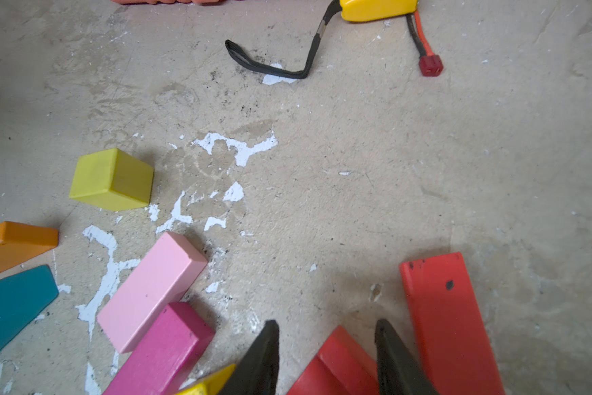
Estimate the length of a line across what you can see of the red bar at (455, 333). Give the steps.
Real size: about 3.0 cm
Edge pixels: (417, 345), (483, 325)
Size in the image = sqrt((483 - 417)^2 + (345 - 325)^2) = 69 px
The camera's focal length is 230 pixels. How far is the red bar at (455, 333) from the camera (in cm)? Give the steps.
Distance = focal length * real size / size in the image = 230 * 3.0 / 69 = 10.0 cm
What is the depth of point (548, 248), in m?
0.12
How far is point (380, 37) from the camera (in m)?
0.18
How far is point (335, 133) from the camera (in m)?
0.16
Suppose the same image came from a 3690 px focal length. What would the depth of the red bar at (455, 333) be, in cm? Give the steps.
Distance = focal length * real size / size in the image = 3690 * 3.0 / 69 = 160.4 cm
